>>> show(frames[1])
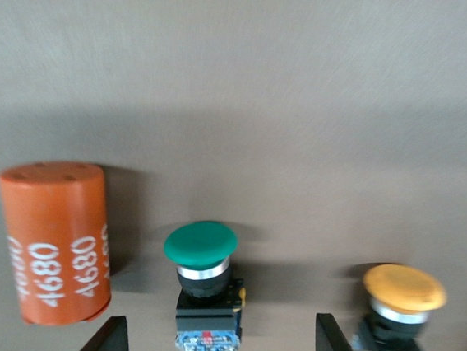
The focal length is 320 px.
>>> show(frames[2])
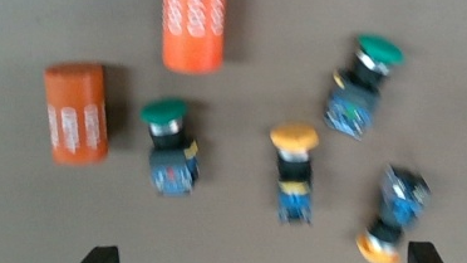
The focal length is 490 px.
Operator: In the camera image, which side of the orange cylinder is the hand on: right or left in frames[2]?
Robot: right
